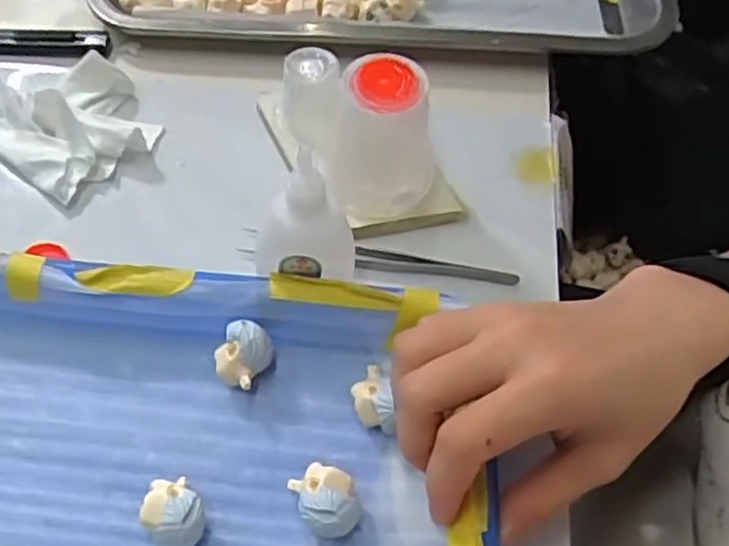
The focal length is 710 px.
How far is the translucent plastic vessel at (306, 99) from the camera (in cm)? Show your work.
Opposite edges: (316, 47), (305, 147)
Physical size ≈ 5.3 cm
Apparent size = sqrt((316 - 305)^2 + (147 - 47)^2) = 101 px
Distance = focal length * physical size / apparent size = 710 * 5.3 / 101 = 37.3 cm
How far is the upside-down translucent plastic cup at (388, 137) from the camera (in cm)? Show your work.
Opposite edges: (382, 53), (381, 220)
Physical size ≈ 8.0 cm
Apparent size = sqrt((382 - 381)^2 + (220 - 53)^2) = 167 px
Distance = focal length * physical size / apparent size = 710 * 8.0 / 167 = 34.0 cm
